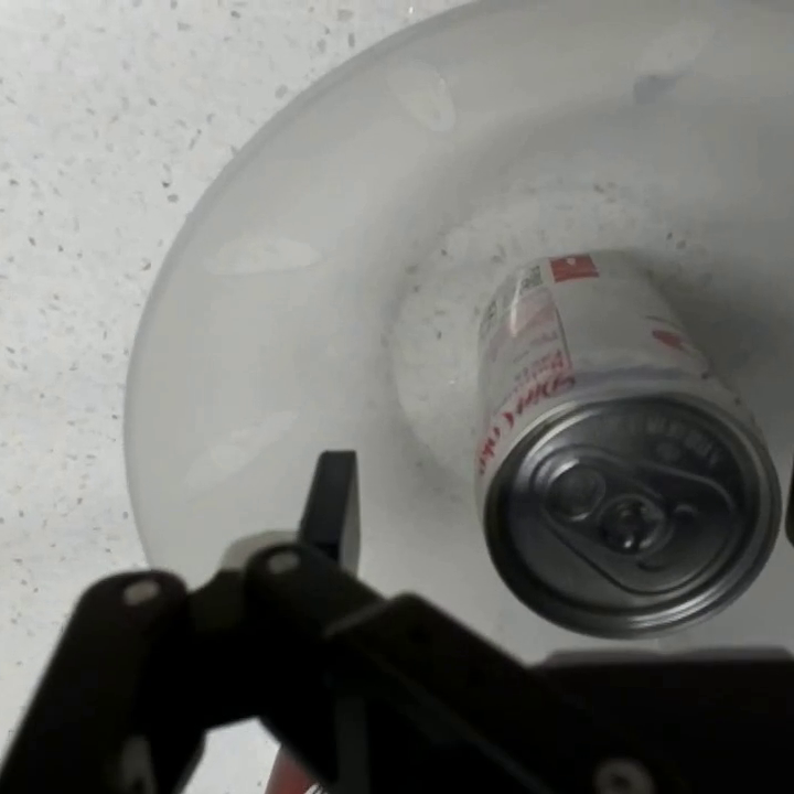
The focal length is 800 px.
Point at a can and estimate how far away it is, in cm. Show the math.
Pixel: (623, 467)
Endpoints: (476, 477), (747, 410)
Size in the image = √((747 − 476)² + (477 − 410)²) = 279 px
Physical size ≈ 5.4 cm
Depth = focal length × physical size / size in the image = 800 × 5.4 / 279 = 15.5 cm
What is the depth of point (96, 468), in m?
0.28
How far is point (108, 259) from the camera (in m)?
0.25
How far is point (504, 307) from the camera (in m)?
0.22
